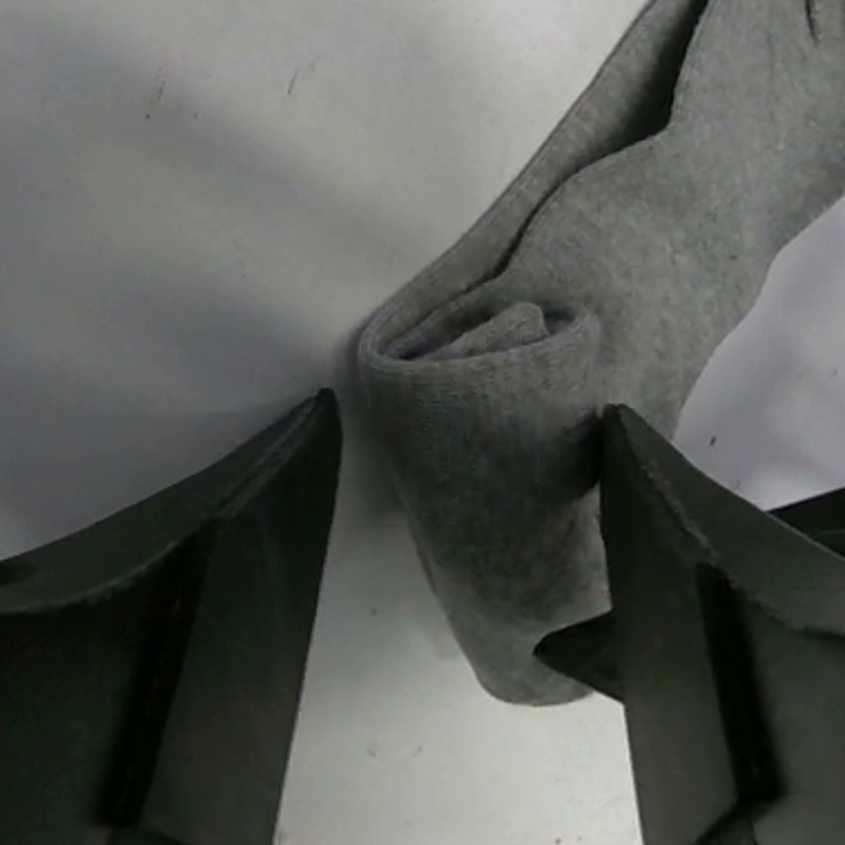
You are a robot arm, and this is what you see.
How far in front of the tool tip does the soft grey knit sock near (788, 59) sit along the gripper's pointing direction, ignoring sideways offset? The soft grey knit sock near (788, 59) is 8.7cm ahead.
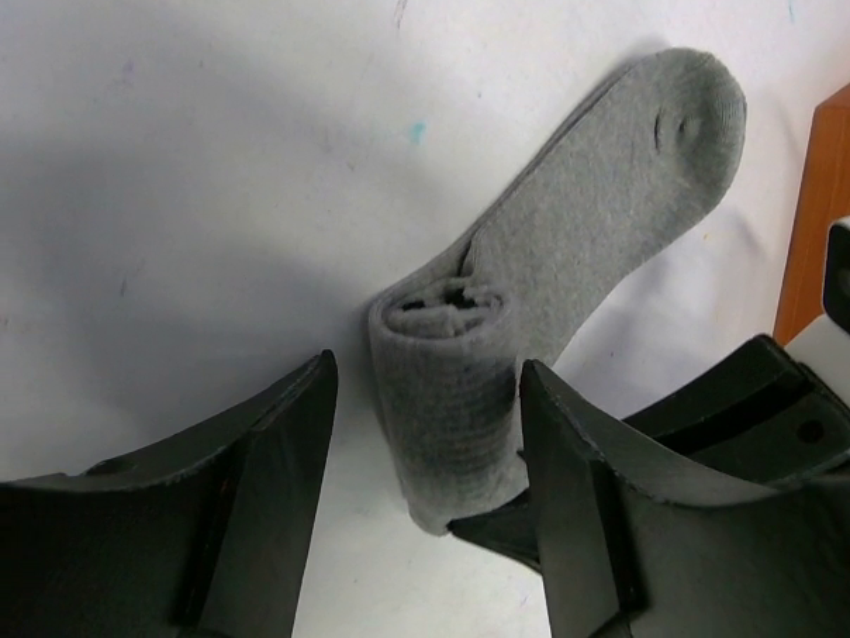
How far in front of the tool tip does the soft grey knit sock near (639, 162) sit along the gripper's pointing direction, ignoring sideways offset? The soft grey knit sock near (639, 162) is 10.0cm ahead.
